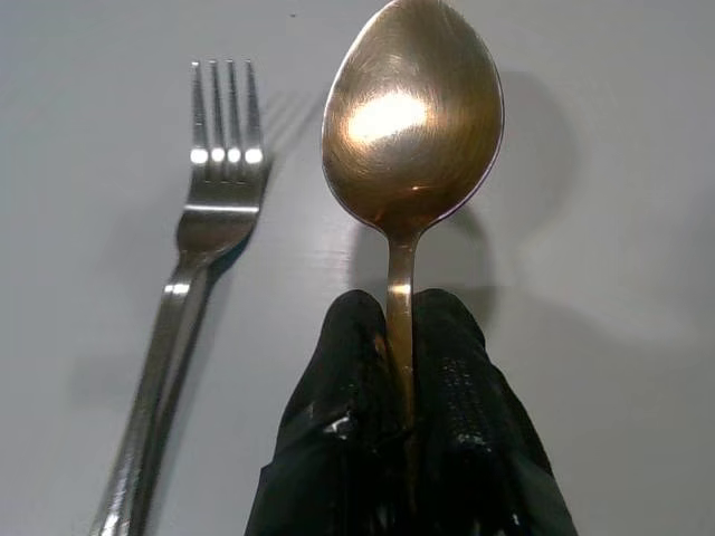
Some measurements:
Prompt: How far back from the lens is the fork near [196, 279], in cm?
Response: 13.7 cm

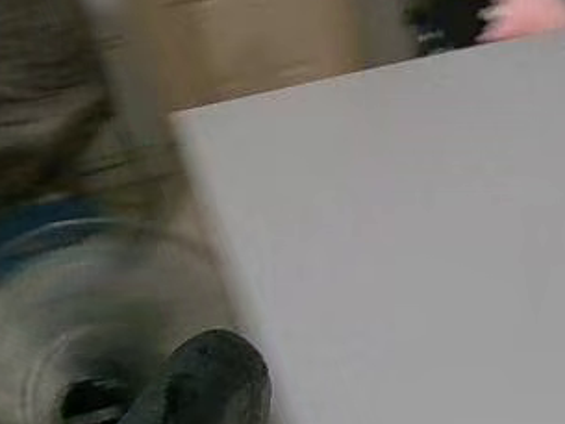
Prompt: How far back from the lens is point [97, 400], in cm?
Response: 85.0 cm

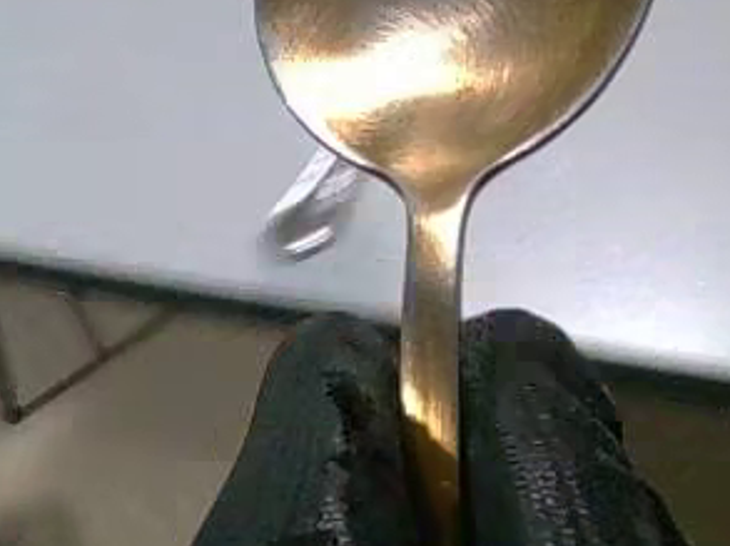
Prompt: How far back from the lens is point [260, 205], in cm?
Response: 30.0 cm

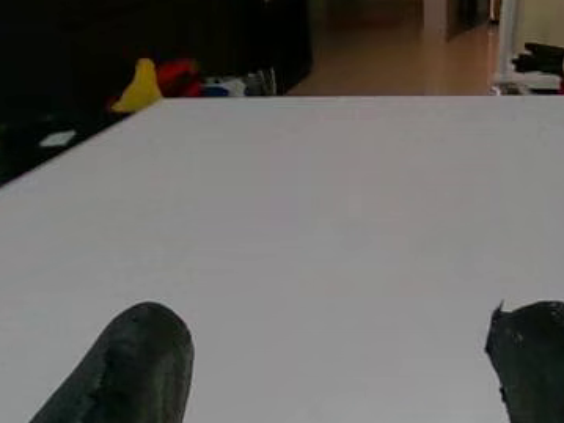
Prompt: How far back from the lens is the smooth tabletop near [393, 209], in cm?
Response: 45.7 cm

